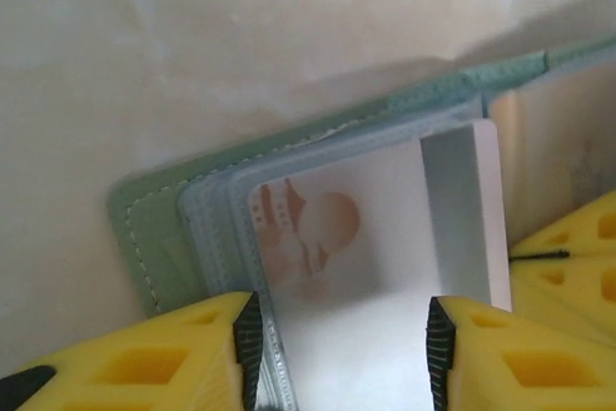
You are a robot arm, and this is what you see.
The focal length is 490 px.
Operator: whats the distance gripper tips -> the sage-green folding card holder at pixel <143, 203>
Robot: Distance from the claw tips to the sage-green folding card holder at pixel <143, 203> is estimated at 4.3 cm.
